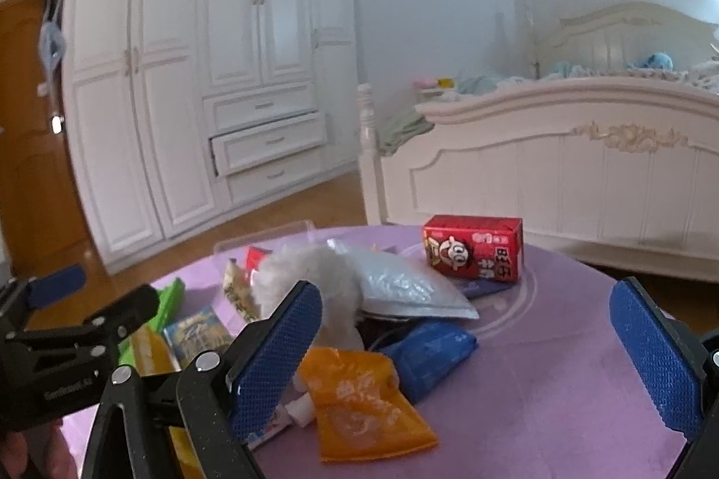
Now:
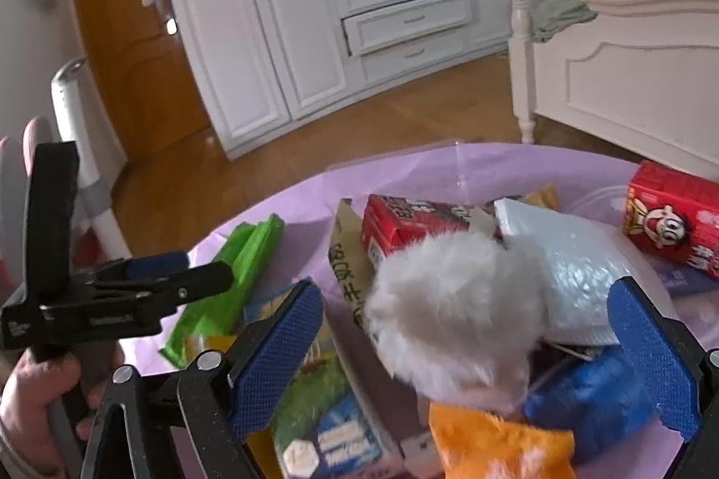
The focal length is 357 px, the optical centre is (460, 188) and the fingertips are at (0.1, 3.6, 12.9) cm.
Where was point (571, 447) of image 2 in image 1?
[392, 371]
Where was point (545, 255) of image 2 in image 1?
[357, 261]
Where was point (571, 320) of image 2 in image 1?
[377, 296]
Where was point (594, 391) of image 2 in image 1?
[403, 342]
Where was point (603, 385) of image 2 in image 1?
[410, 339]
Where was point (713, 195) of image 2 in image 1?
[482, 222]
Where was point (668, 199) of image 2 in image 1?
[449, 232]
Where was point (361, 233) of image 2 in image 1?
[244, 276]
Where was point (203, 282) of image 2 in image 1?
[139, 313]
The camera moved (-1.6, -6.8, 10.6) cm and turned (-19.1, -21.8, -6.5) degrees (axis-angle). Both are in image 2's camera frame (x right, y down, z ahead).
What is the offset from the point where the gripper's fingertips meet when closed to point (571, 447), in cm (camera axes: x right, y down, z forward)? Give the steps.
Match in image 1: (392, 371)
Lens distortion: too large to triangulate
Estimated depth ≈ 11.1 cm
Right of the camera ≈ 4.5 cm
Down from the camera ≈ 10.4 cm
From the fingertips = (right, down, depth) − fingertips = (4.5, 10.4, 11.1) − (0.1, 3.6, 12.9) = (4.4, 6.8, -1.8) cm
Between the fingers? no
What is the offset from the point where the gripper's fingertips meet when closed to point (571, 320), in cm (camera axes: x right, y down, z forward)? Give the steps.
Match in image 1: (377, 296)
Lens distortion: noticeable, but triangulation still works here
With the camera's turn undone = (377, 296) rotated by (19.1, 21.8, 6.5) degrees = (512, 170)
Parallax in y = 170 − 320 = -150 px
Pixels from centre = 170 − 188 = -18 px
Depth = (focal length × move down − pixels from centre × move ahead) / parallax = (357 × (-6.8) − (-18) × 10.6) / (-150) = (-2427.6 − (-190.8)) / (-150) = -2236.8 / (-150) = 14.9 cm
Right of the camera ≈ 5.1 cm
Down from the camera ≈ 6.0 cm
From the fingertips = (right, down, depth) − fingertips = (5.1, 6.0, 14.9) − (0.1, 3.6, 12.9) = (5.0, 2.4, 2.0) cm
Between the fingers? no
